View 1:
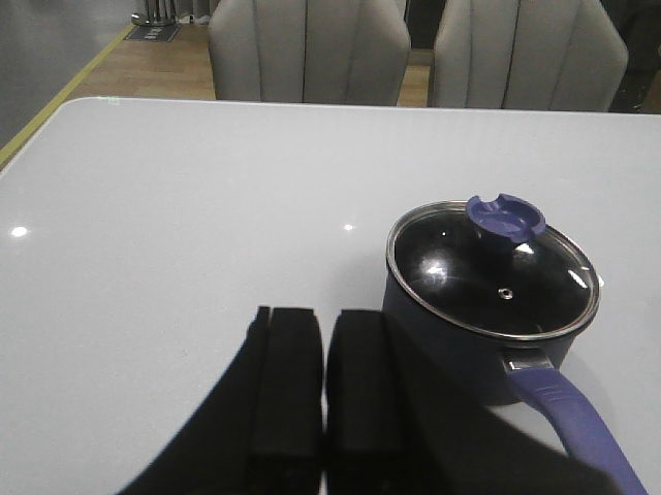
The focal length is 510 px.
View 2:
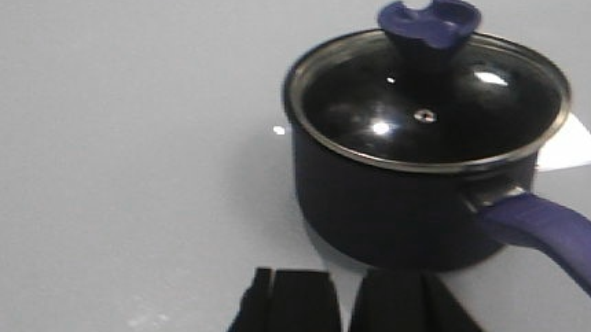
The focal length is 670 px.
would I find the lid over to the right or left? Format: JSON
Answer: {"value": "right"}
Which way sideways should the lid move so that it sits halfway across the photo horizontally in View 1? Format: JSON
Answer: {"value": "left"}
